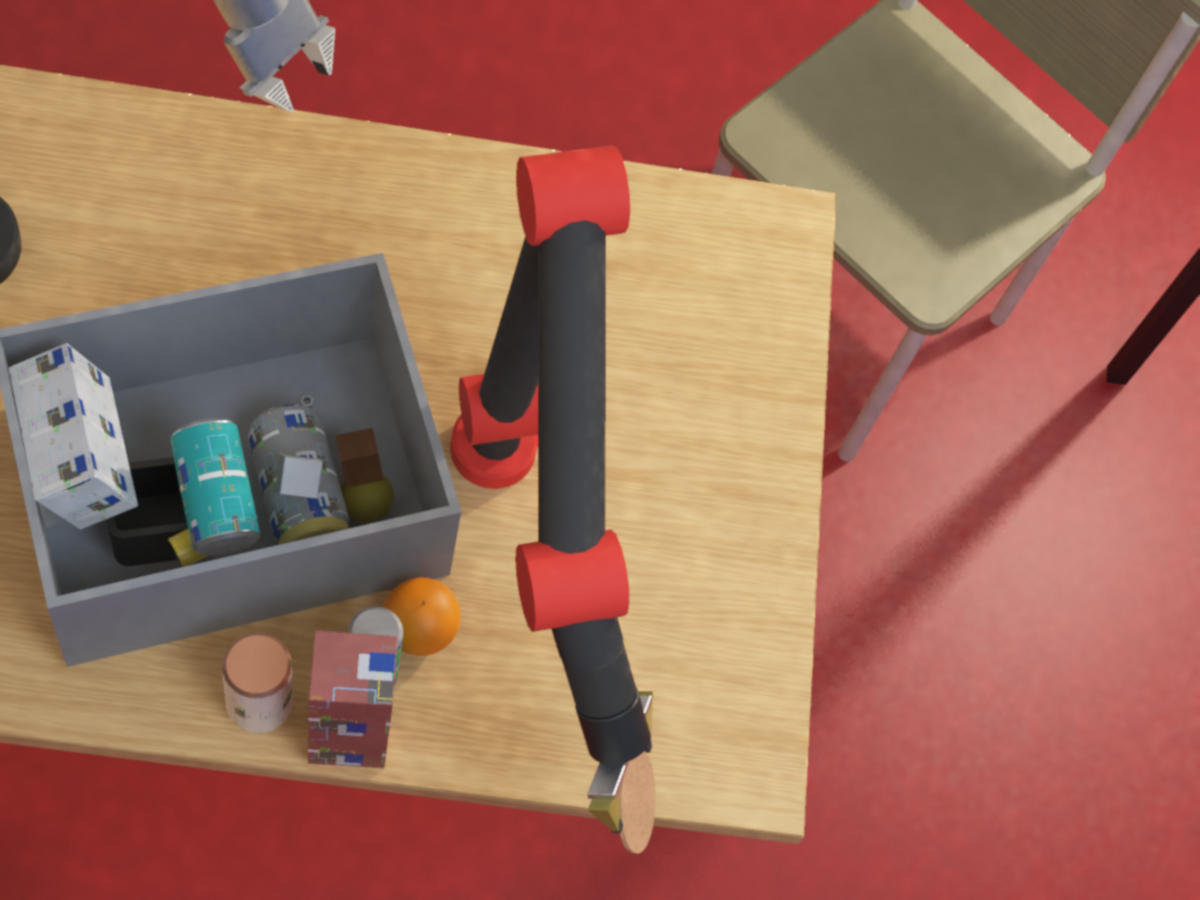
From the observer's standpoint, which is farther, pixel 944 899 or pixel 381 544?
pixel 944 899

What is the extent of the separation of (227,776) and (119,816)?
158 mm

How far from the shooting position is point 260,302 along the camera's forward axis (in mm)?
2088

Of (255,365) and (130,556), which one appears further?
(255,365)

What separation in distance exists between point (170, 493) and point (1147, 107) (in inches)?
58.30

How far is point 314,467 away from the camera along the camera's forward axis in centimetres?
201.4

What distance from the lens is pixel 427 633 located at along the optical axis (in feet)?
6.678

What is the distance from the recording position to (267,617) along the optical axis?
2.083 meters

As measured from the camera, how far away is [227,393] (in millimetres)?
2185

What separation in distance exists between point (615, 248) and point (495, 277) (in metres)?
0.146

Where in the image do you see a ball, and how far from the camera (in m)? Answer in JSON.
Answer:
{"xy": [368, 500], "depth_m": 2.098}

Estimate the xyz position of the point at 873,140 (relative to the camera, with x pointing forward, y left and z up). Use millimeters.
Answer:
(2933, -396, 448)

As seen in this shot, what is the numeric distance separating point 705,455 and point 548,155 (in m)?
0.691

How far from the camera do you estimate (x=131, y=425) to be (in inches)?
84.81

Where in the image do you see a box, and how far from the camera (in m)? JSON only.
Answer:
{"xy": [351, 699], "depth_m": 1.847}

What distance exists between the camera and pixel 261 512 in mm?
2132

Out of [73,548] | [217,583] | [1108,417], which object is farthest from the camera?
[1108,417]

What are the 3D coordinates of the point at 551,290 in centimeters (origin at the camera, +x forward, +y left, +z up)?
(160.3, 3.8, 12.6)

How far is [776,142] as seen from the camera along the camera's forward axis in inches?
114.53
